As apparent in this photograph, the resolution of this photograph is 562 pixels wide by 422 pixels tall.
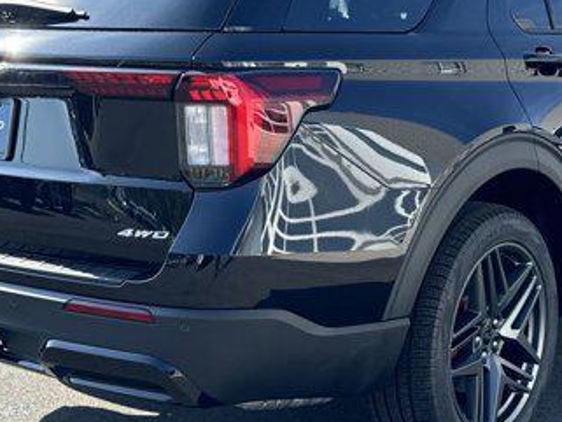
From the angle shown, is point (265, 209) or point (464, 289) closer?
point (265, 209)

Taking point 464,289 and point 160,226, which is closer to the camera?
point 160,226

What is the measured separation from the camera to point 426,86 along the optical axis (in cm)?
311

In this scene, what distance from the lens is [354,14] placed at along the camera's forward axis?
3057 millimetres

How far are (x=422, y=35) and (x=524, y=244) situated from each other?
810 mm

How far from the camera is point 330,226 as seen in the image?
285cm

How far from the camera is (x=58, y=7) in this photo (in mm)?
3023

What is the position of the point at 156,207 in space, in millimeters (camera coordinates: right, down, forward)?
(-307, -9, 2776)

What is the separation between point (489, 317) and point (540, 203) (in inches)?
21.7

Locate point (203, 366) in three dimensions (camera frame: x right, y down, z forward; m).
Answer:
(-0.19, 0.38, 2.76)

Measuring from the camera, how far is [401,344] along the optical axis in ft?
10.1

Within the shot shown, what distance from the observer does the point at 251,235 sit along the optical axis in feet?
8.92

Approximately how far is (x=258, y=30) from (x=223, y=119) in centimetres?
27

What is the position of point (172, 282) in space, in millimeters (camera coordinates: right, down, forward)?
(-262, 173, 2726)

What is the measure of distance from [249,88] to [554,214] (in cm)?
158

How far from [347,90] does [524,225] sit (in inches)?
37.4

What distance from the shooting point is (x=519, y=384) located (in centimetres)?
364

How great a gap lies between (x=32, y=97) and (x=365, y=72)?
2.90 ft

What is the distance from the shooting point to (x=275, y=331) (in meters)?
2.81

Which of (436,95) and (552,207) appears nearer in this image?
(436,95)

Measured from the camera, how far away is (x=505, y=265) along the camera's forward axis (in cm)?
358
